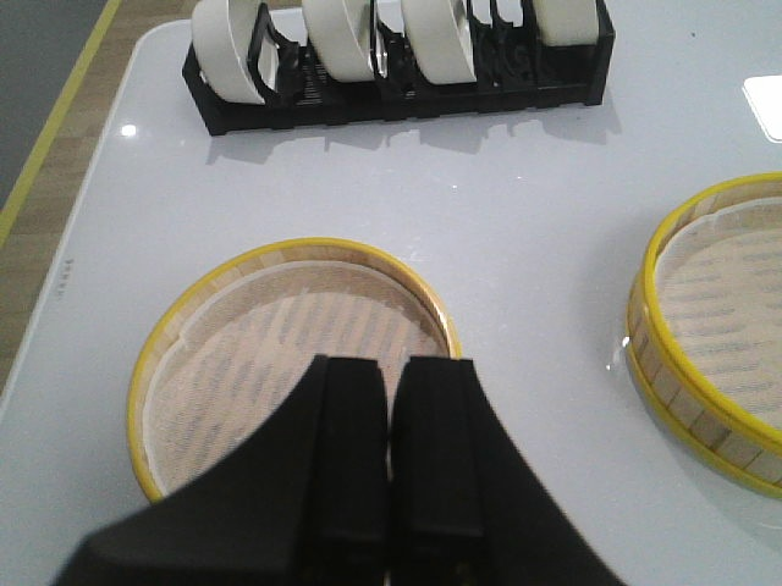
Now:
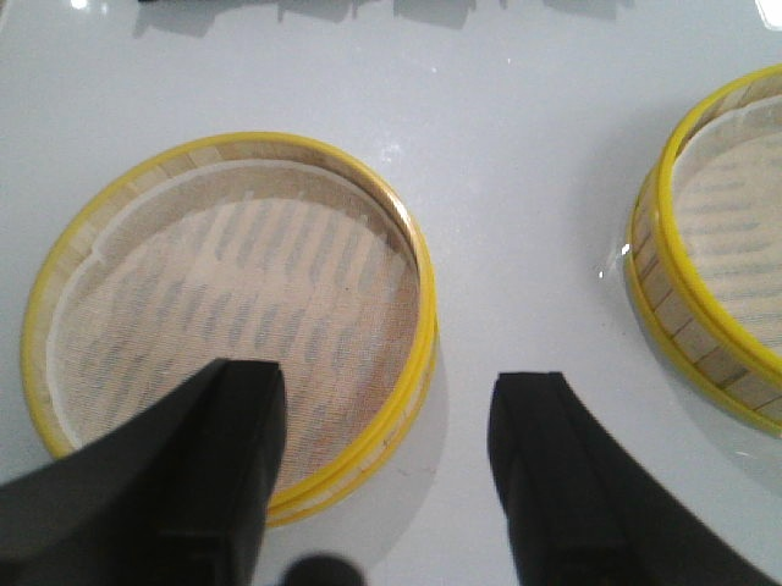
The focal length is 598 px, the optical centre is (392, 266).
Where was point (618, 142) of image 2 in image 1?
[613, 243]
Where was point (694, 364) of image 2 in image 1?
[688, 430]
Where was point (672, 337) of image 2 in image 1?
[668, 407]
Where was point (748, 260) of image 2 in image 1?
[727, 340]
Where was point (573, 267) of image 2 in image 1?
[580, 348]
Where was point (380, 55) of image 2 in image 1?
[411, 175]
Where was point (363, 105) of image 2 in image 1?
[397, 216]
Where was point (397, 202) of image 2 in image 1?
[430, 293]
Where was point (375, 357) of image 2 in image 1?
hidden
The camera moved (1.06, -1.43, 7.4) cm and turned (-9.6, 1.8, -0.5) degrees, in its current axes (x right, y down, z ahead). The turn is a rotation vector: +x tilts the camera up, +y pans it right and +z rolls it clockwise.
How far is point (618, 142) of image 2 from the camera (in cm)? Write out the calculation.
Same point in image 1: (613, 243)
Lens distortion: small
With the camera's turn undone = (613, 243) rotated by (9.6, -1.8, 0.5) degrees = (597, 144)
Shift in x = 597 - 618 = -21 px
Pixels from centre = 597 - 392 = 205 px
Depth = (focal length * move right - pixels from centre * move ahead) / shift = (598 * 1.06 - 205 * 7.4) / (-21) = (633.88 - 1517) / (-21) = -883.12 / (-21) = 42.1 cm
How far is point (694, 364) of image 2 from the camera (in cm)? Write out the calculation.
Same point in image 1: (688, 430)
Lens distortion: small
With the camera's turn undone = (688, 430) rotated by (9.6, -1.8, 0.5) degrees = (655, 327)
Shift in x = 655 - 694 = -39 px
Pixels from centre = 655 - 392 = 263 px
Depth = (focal length * move right - pixels from centre * move ahead) / shift = (598 * 1.06 - 263 * 7.4) / (-39) = (633.88 - 1946.2) / (-39) = -1312.32 / (-39) = 33.6 cm
